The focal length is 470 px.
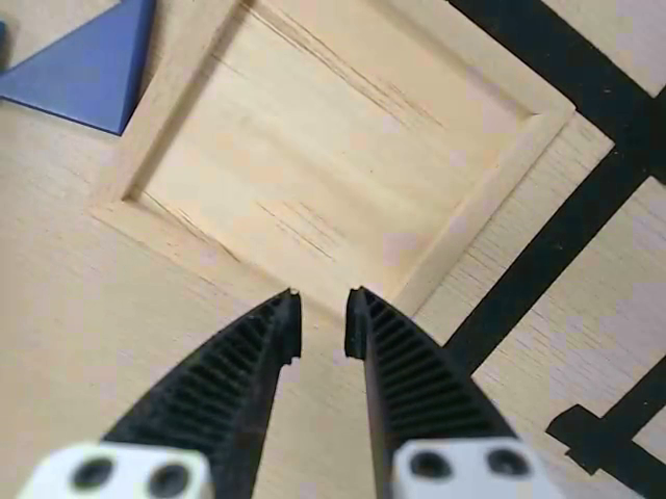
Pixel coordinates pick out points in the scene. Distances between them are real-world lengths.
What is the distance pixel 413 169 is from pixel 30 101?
5.14 inches

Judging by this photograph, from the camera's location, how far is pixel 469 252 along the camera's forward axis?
0.181 meters

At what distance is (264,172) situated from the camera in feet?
0.558

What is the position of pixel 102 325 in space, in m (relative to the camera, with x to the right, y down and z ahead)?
(-0.089, 0.033, 0.189)

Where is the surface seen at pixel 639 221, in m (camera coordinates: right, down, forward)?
(0.118, -0.008, 0.178)

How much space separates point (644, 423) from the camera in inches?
8.07

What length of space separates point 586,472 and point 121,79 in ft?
0.813

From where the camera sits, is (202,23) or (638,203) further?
(638,203)

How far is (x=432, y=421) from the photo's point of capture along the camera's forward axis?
0.282 ft

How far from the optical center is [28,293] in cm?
18.5

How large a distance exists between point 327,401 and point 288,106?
0.398 ft

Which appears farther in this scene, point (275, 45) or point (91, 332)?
point (91, 332)

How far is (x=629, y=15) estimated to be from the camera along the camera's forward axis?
157mm

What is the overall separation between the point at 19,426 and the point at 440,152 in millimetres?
209

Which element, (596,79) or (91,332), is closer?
(596,79)

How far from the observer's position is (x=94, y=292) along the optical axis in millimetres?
185

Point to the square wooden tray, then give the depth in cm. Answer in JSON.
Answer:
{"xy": [468, 222], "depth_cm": 17.4}

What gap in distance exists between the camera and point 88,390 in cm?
19.8
